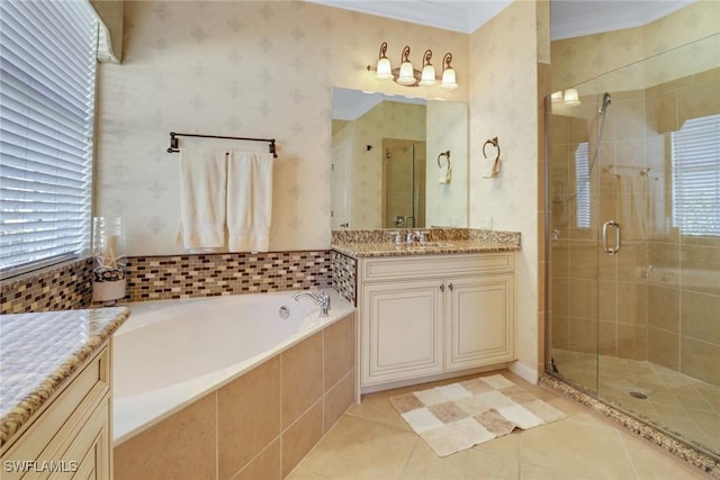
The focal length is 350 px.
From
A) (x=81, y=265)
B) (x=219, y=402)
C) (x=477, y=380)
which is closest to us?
(x=219, y=402)

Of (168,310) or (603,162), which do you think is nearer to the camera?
(168,310)

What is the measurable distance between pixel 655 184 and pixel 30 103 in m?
3.33

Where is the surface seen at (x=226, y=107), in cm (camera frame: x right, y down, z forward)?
(-85, -85, 225)

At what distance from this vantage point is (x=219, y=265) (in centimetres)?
227

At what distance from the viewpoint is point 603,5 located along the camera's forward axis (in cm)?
259

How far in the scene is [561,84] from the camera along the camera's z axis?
9.19ft

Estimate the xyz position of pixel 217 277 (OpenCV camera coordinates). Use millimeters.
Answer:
(-919, 240, 2270)

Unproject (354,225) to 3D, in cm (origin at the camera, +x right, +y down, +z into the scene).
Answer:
(-4, -11, 255)

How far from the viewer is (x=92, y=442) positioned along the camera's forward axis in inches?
27.0

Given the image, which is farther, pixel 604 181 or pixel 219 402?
pixel 604 181

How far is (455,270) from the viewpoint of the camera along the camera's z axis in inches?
86.2

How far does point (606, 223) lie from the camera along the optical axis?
7.64ft

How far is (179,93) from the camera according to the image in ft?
7.11

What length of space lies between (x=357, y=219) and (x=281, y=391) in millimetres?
1391

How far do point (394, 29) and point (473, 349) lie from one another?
2343 millimetres

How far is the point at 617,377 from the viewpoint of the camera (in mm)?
2174

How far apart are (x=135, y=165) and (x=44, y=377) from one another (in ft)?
6.34

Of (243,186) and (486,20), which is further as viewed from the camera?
(486,20)

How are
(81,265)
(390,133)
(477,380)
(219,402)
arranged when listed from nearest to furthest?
(219,402), (81,265), (477,380), (390,133)

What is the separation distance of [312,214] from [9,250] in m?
1.51

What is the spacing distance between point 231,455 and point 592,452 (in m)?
1.56

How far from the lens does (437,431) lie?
174 cm
